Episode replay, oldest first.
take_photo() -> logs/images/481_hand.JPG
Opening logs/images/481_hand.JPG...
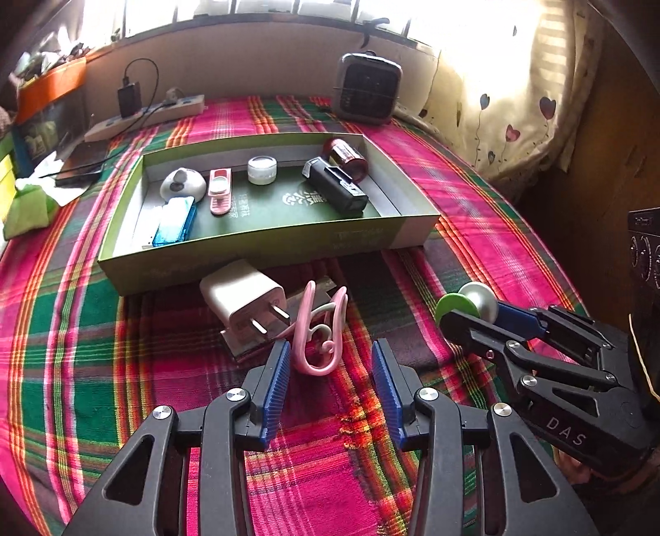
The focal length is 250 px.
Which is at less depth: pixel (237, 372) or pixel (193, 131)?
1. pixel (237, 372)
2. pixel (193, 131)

1. pixel (237, 372)

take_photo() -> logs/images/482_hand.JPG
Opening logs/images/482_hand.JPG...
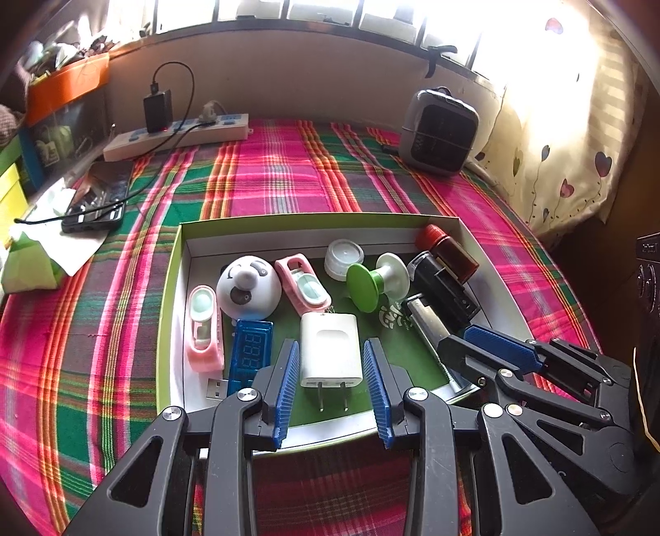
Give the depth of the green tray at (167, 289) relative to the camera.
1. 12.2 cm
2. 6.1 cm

1. 12.2 cm

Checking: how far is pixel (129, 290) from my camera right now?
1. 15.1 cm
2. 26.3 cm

1. 15.1 cm

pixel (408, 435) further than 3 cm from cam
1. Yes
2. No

1. Yes

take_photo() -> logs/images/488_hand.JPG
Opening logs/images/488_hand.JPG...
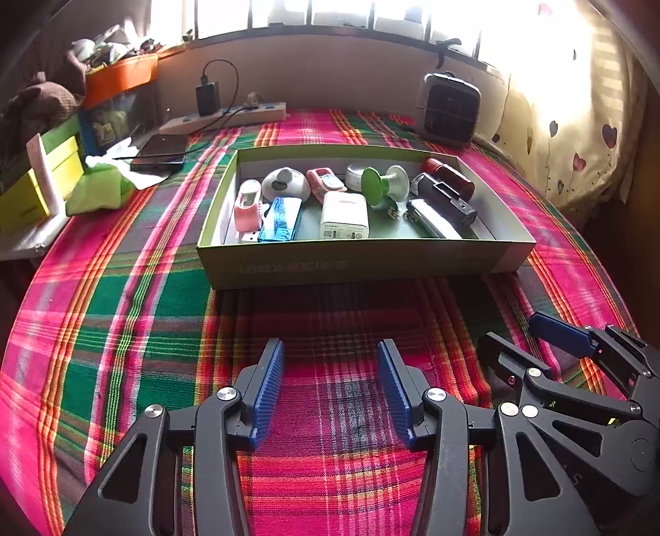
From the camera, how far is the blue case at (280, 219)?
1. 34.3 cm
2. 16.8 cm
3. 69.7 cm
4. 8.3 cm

2. 16.8 cm

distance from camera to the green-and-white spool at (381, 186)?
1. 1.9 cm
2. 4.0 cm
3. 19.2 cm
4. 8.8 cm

3. 19.2 cm

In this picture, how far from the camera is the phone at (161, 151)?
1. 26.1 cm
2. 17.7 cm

1. 26.1 cm

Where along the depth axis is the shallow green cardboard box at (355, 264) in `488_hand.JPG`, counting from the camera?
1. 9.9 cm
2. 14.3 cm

2. 14.3 cm

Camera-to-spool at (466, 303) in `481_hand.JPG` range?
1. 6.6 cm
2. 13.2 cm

2. 13.2 cm

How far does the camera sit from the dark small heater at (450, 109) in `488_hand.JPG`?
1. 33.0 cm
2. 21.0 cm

1. 33.0 cm

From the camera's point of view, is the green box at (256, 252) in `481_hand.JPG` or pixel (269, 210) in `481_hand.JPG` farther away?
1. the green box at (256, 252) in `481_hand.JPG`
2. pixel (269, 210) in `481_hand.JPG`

2. pixel (269, 210) in `481_hand.JPG`

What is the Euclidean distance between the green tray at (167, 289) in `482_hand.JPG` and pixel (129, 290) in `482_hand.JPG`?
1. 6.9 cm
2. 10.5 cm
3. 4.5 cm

1. 6.9 cm

